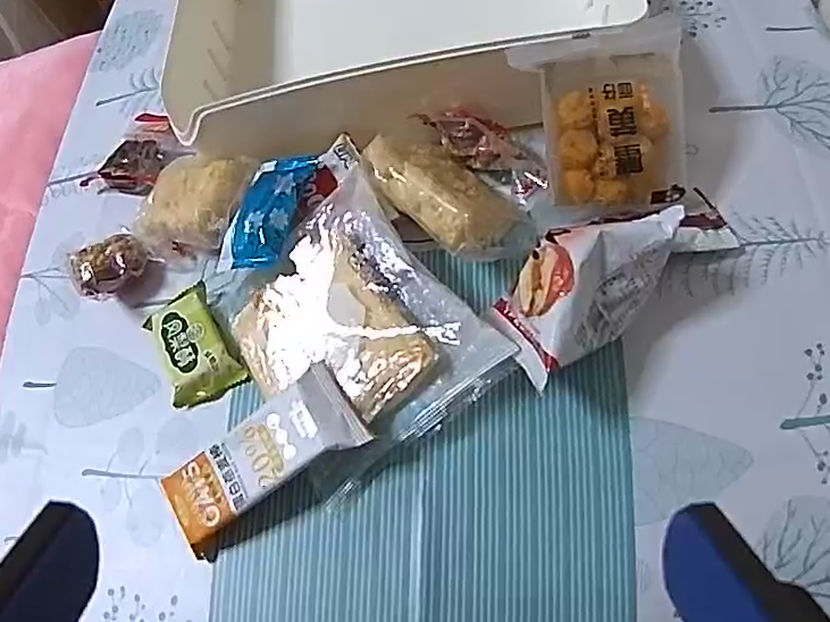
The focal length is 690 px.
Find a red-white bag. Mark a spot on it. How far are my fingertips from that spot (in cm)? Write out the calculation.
Where the fingertips would meet: pixel (386, 498), depth ≈ 12.9 cm
Red-white bag: pixel (589, 283), depth ≈ 32.7 cm
Forward = object depth - fingertip depth = 32.7 - 12.9 = 19.8 cm
Right of the fingertips ≈ 10.0 cm
Down from the fingertips ≈ -4.8 cm
Total distance = √(forward² + right² + down²) = √(19.8² + 10.0² + (-4.8)²) = 22.7 cm
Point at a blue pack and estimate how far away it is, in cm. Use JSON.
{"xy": [271, 209], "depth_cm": 40.8}
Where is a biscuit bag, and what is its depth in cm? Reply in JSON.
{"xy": [606, 135], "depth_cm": 37.4}
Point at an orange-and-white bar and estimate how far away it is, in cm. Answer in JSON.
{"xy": [260, 453], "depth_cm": 36.2}
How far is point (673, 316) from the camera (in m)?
0.379
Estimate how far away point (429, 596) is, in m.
0.341
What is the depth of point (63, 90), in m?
0.808
